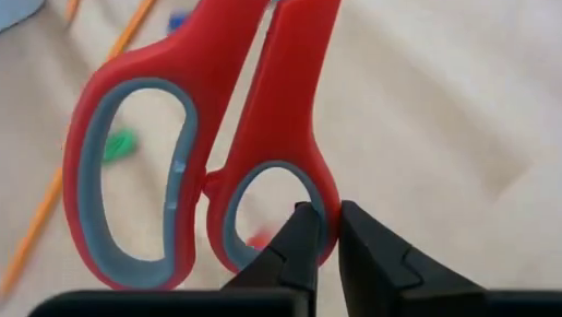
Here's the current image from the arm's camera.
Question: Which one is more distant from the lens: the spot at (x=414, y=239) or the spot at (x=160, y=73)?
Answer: the spot at (x=414, y=239)

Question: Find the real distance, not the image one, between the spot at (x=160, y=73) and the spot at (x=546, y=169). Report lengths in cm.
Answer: approx. 29.0 centimetres

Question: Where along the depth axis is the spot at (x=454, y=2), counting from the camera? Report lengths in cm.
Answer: approx. 32.9 centimetres

